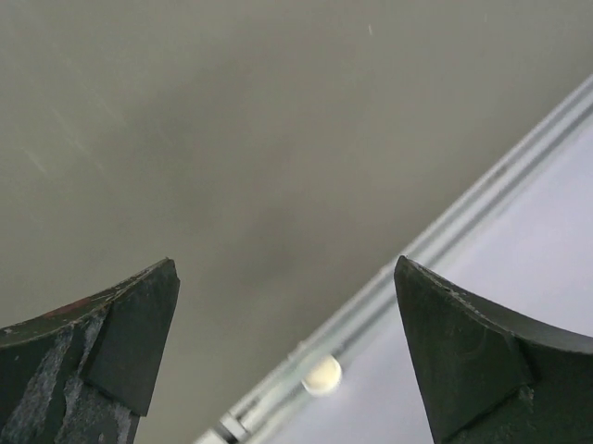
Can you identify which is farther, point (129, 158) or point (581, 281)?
point (581, 281)

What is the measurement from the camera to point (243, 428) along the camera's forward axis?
0.999 feet

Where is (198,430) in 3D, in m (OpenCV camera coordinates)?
(-0.077, 0.162, 0.284)

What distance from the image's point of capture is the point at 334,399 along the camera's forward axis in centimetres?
33.8

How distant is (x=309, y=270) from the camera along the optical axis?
301 millimetres

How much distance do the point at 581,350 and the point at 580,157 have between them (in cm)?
42.9

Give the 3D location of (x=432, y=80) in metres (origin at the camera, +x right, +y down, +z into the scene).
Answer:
(0.122, -0.129, 0.323)

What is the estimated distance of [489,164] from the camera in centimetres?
34.8

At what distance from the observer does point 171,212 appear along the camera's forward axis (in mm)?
267

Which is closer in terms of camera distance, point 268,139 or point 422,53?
point 268,139

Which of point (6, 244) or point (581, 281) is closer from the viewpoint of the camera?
point (6, 244)

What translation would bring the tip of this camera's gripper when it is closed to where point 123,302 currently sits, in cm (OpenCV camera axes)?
(-4.5, 0.2, -4.7)

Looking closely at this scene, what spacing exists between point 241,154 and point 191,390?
0.615 feet

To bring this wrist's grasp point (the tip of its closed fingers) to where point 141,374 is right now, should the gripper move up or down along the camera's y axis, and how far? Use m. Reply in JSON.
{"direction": "down", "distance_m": 0.026}

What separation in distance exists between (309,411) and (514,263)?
246 mm

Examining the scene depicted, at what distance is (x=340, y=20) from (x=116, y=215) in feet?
0.763

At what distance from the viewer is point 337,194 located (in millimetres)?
304

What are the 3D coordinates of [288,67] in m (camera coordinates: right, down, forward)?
(-0.006, -0.124, 0.285)

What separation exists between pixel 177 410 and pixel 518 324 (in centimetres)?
26.6

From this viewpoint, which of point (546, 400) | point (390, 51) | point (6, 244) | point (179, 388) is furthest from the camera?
point (390, 51)

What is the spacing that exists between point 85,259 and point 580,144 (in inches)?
19.74

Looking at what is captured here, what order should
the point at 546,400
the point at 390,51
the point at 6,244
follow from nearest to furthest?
the point at 546,400
the point at 6,244
the point at 390,51

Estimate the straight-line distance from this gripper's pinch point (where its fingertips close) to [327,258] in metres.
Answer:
0.159

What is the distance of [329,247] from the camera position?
1.001 ft

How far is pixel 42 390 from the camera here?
0.222 ft

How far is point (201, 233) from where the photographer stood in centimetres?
27.4

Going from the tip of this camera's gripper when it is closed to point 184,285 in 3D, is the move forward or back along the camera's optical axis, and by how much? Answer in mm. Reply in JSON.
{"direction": "forward", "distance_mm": 124}
